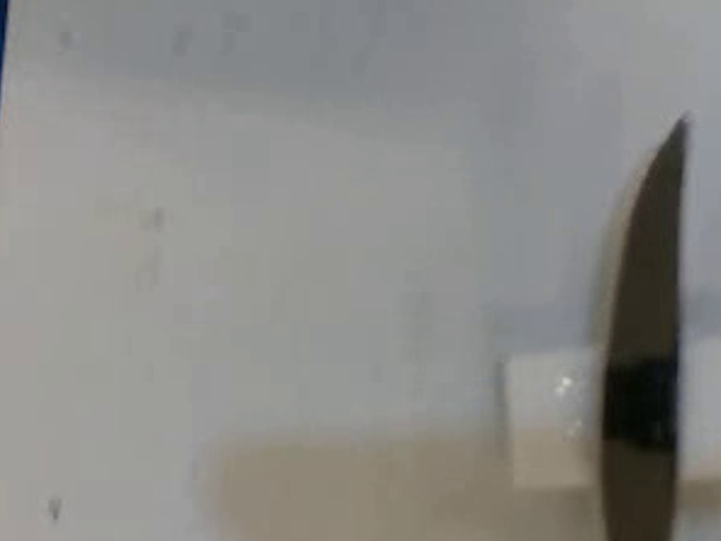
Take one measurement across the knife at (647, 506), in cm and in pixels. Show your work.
Physical size ≈ 1.5 cm
Edge pixels: (603, 505), (674, 507)
Size in the image = √((674 - 603)² + (507 - 505)²) = 71 px
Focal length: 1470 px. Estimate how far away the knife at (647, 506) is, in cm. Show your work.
Depth = focal length · physical size / size in the image = 1470 · 1.5 / 71 = 31.1 cm
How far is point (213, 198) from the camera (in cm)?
35.9
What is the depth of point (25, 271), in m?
0.37
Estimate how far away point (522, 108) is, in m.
0.34
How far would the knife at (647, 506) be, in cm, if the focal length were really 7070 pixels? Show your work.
Depth = focal length · physical size / size in the image = 7070 · 1.5 / 71 = 149.4 cm
